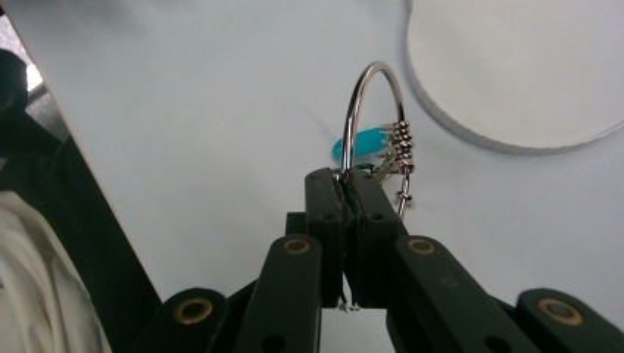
[request] Camera distance of the blue tag at pixel (364,144)? Answer in inches. Answer in a sentence.
[reply] Seen from the camera, the blue tag at pixel (364,144) lies at a depth of 8.9 inches.
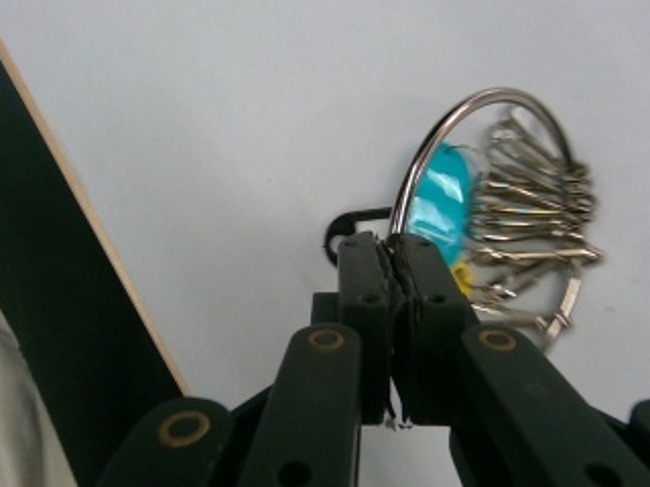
[request] Camera distance of the teal tag at pixel (435,199)? Answer in inches. Answer in a sentence.
[reply] Seen from the camera, the teal tag at pixel (435,199) lies at a depth of 5.8 inches.
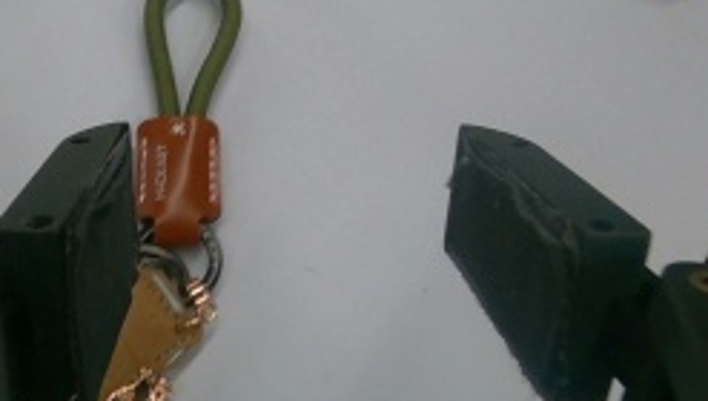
[request] Camera distance of the key fob at pixel (179,161)? Answer in inches. Answer in a sentence.
[reply] Seen from the camera, the key fob at pixel (179,161) lies at a depth of 7.1 inches.
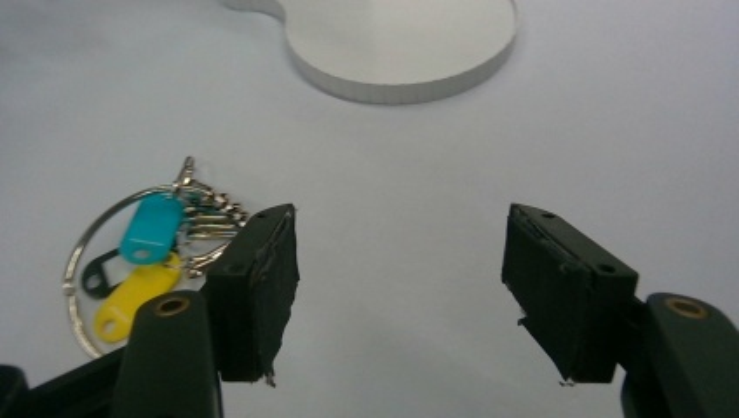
[request] Camera distance of the spot at (393,281)? Answer in inches. Answer in a sentence.
[reply] Seen from the camera, the spot at (393,281) lies at a depth of 7.0 inches.
